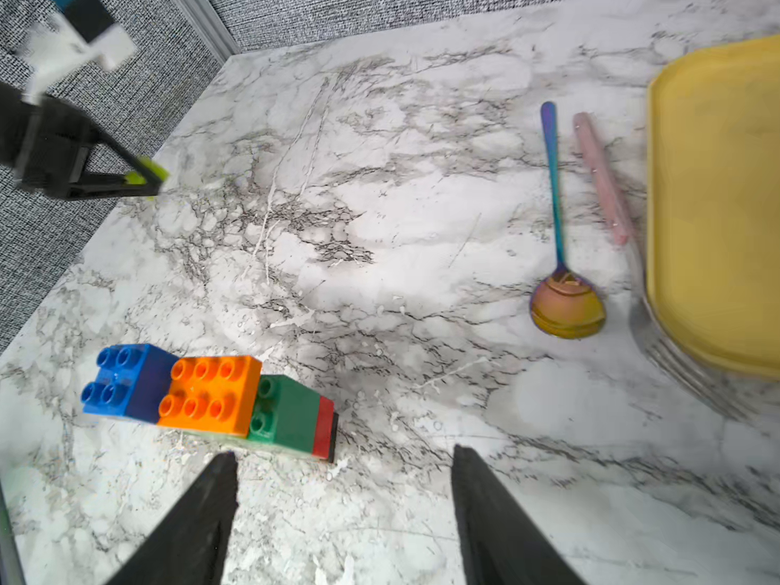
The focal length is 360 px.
When shrinking the frame from the right edge only, which survives the crop longest, the green toy block at pixel x=284, y=418 or the spoon at pixel x=568, y=311?
The green toy block.

If the arm on the image's left takes whichever of the two is further left, which does it take, the spoon at pixel x=568, y=311 or the green toy block at pixel x=284, y=418?
The green toy block.

